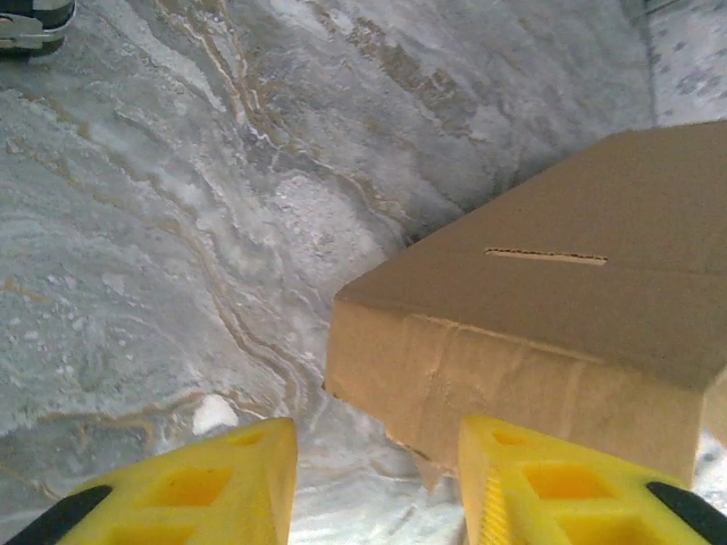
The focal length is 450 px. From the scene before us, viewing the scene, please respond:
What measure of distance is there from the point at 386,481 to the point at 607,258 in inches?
7.42

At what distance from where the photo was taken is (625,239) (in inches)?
7.34

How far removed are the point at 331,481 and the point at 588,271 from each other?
7.03 inches

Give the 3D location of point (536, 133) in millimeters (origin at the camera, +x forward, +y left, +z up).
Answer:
(399, -151, 126)

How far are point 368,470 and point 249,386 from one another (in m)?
0.097

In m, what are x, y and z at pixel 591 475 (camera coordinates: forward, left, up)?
(0.067, -0.034, -0.031)

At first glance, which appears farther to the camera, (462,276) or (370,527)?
(370,527)

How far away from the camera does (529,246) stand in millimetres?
210

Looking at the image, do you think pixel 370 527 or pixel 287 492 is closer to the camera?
pixel 287 492

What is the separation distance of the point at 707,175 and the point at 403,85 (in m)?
0.184

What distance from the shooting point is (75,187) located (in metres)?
0.181

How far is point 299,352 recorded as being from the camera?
242 mm

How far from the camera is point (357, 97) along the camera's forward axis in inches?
10.78

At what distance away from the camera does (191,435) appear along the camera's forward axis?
20.5cm

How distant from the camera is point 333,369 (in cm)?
22.9

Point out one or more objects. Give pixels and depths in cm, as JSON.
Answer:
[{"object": "box", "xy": [545, 329], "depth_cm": 14.4}]

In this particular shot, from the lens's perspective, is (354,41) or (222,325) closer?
(222,325)

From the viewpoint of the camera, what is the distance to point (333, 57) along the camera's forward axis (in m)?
0.264
